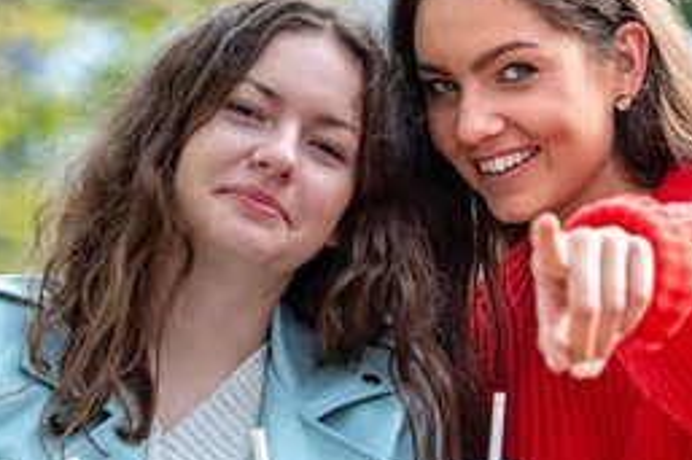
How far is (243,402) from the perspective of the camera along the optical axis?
2833 mm

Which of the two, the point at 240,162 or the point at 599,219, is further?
the point at 240,162

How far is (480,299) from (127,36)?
259cm

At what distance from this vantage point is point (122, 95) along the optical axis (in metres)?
2.97

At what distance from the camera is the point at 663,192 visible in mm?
2986

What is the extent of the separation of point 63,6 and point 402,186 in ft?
9.04

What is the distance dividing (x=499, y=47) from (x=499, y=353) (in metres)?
0.40

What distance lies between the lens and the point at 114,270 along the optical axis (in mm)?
2797

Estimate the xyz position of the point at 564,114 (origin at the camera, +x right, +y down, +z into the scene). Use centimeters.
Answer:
(26, -14, 290)

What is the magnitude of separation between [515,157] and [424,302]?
21 centimetres

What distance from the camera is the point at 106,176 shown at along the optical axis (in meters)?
2.91

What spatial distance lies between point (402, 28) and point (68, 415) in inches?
27.7

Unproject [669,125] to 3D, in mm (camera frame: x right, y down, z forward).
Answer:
(405, -132, 3021)

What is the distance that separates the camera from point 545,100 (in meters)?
2.90

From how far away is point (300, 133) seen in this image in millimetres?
2827

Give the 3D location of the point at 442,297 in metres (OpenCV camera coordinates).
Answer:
(0.12, 0.08, 3.00)

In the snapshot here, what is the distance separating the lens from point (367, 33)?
2.93 metres

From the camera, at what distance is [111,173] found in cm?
291

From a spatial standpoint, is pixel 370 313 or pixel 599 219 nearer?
pixel 599 219

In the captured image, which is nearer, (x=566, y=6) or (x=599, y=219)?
(x=599, y=219)

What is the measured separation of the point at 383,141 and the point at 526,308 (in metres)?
0.31
